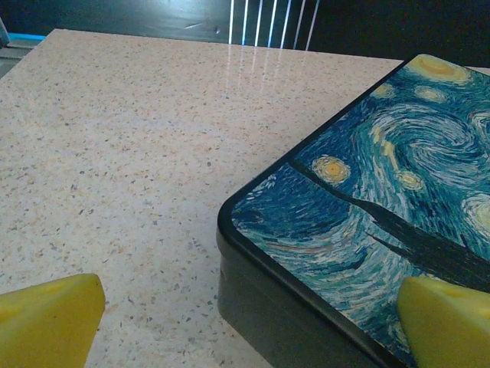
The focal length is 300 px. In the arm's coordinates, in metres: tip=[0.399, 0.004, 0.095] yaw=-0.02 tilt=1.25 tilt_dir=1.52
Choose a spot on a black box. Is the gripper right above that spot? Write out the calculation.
Black box: at (367, 199)
Spot straight below the gripper: (229, 364)
Gap right in the image ≈ 0.052 m
Gap up in the image ≈ 0.048 m
Image right, in the arm's axes = (cos(yaw), sin(yaw)) = (cos(-0.02), sin(-0.02)) = (1.000, -0.020)
Image up, in the arm's axes = (-sin(yaw), cos(yaw)) = (0.020, 1.000)
Move = gap right · image right + gap up · image up = 0.052 · (1.000, -0.020) + 0.048 · (0.020, 1.000) = (0.053, 0.047) m
Goal = tip + move = (0.399, 0.004) + (0.053, 0.047) = (0.452, 0.051) m
Length of the move = √(0.053² + 0.047²) = 0.071 m
Lined up (within 0.02 m)? 0.071 ≥ 0.02, so no
